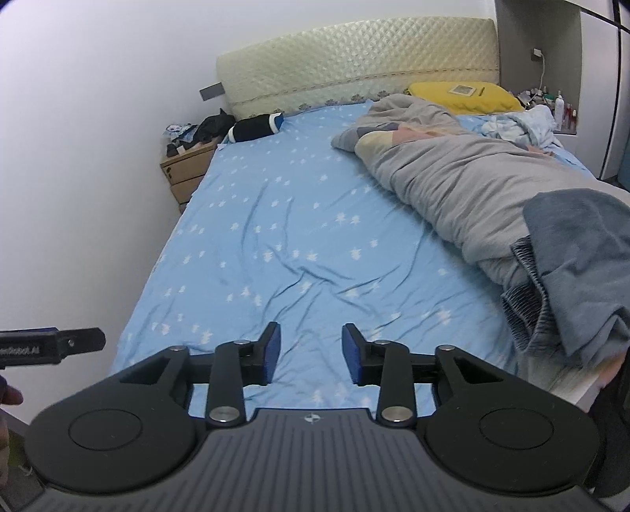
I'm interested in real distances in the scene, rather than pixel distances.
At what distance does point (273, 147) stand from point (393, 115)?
1.880ft

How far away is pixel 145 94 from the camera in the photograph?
1.345m

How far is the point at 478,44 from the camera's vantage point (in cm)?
112.0

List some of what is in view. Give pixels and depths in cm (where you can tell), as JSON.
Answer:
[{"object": "blue-grey garment", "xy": [579, 268]}, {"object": "yellow pillow", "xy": [465, 97], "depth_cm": 115.9}, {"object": "grey duvet", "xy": [473, 185], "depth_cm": 52.4}]

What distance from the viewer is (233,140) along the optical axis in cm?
148.9

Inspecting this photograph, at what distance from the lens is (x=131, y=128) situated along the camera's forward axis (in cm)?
126.7

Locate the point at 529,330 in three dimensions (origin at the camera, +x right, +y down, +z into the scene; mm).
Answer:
(311, 107, 331)

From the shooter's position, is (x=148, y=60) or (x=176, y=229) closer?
(x=176, y=229)

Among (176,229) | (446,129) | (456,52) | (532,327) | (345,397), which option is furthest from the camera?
(456,52)

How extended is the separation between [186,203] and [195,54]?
97.5 cm

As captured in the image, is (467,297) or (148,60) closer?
(467,297)

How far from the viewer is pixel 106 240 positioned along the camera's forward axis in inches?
43.77

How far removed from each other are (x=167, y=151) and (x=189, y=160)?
7.97 inches

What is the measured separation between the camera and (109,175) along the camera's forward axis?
3.706 ft

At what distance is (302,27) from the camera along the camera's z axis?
127.4cm

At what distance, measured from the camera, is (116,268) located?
1.167m

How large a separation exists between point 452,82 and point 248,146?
1167mm

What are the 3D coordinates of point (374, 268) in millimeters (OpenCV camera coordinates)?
(136, 27, 665)
